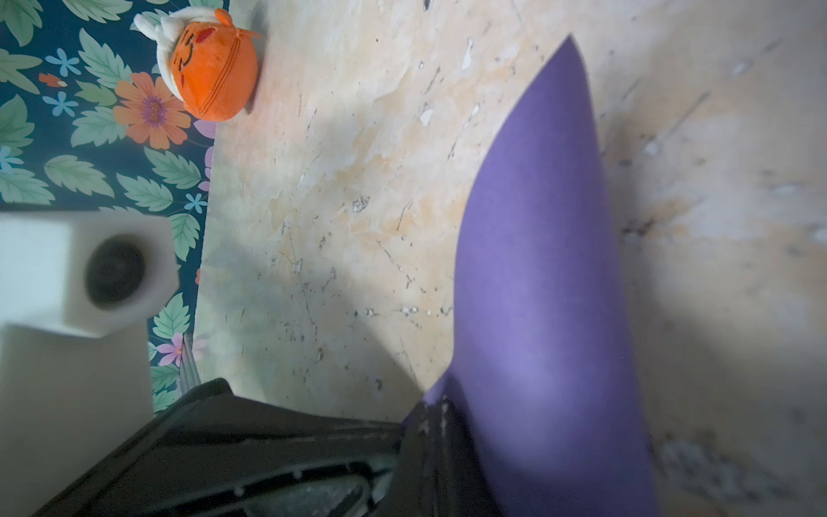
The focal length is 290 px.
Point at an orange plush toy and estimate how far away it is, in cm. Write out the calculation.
Position in the image: (208, 63)
Opposite edges: (162, 77), (252, 31)
Apparent size = √((252 - 162)² + (77 - 31)²) = 101 px
Physical size ≈ 8.9 cm
Distance = focal length × physical size / apparent size = 290 × 8.9 / 101 = 25.6 cm
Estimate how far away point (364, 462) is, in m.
0.082
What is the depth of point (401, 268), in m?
0.115
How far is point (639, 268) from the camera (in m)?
0.062
